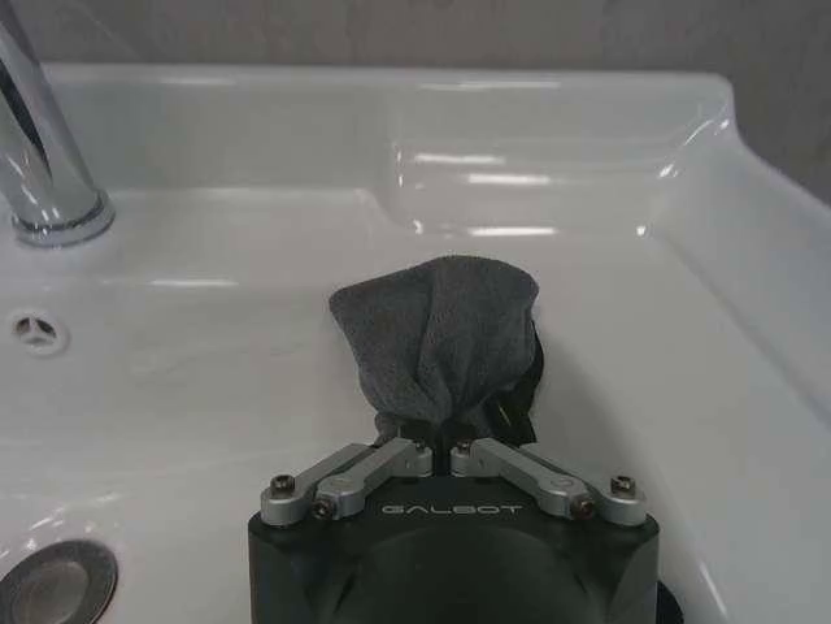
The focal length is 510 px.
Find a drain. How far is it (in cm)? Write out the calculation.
Position in the image: (33, 328)
Edges: (24, 346), (51, 316)
Size in pixels = √((51 − 24)² + (346 − 316)²) = 40 px
True size ≈ 2.1 cm
Distance = focal length × true size ÷ size in pixels = 510 × 2.1 ÷ 40 = 26.8 cm
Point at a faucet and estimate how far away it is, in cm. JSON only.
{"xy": [53, 195], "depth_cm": 26.7}
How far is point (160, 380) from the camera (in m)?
0.280
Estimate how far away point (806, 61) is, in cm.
33.8
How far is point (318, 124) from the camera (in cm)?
30.6
